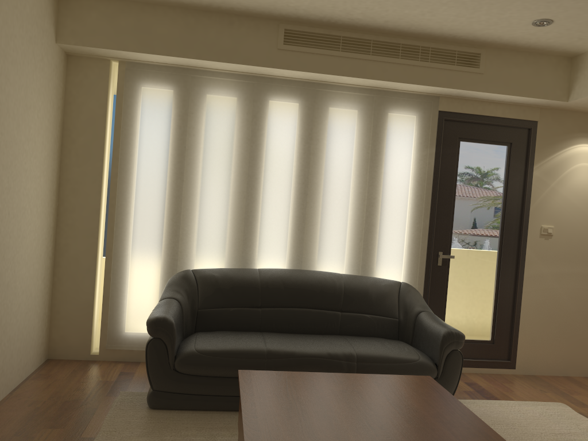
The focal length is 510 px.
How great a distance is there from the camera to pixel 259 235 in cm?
456

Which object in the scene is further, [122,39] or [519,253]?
[519,253]

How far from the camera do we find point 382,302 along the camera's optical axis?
4.31 m

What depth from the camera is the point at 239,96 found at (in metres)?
4.49

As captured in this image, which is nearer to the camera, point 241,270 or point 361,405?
point 361,405

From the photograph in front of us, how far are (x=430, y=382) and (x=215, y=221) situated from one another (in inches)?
90.8

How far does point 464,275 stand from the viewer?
16.1 feet

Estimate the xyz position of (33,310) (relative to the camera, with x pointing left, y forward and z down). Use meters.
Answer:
(2.02, 3.95, 0.70)

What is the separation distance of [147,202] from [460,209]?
291 centimetres

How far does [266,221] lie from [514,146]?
251cm

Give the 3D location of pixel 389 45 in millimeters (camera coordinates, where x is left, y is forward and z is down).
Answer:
(-832, 4457, -1530)

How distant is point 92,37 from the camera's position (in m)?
4.04

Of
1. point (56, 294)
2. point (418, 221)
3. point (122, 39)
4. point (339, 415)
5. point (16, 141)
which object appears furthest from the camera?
point (418, 221)

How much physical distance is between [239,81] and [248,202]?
107cm

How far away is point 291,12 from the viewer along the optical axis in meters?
4.05

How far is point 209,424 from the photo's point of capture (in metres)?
3.33

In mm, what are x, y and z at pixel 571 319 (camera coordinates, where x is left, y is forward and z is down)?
(-2741, 5027, 978)

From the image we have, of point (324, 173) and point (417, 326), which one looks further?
point (324, 173)

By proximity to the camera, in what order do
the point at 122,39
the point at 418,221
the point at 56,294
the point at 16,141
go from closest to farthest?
the point at 16,141, the point at 122,39, the point at 56,294, the point at 418,221

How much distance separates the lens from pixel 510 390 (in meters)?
4.49

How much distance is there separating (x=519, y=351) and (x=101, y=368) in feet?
12.7

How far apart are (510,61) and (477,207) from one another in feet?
4.41

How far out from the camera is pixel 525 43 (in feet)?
14.2
